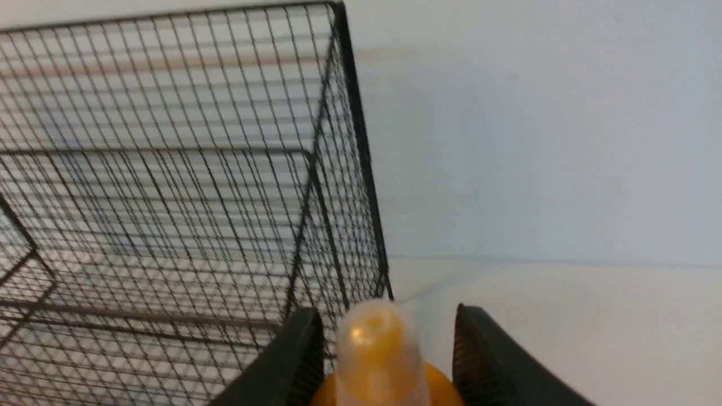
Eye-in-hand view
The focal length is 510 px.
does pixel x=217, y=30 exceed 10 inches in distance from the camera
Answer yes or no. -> yes
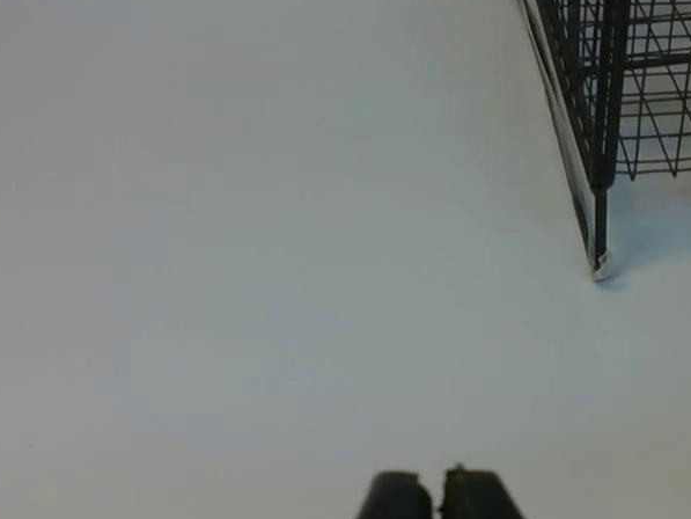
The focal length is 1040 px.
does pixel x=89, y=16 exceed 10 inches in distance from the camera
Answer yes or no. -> yes
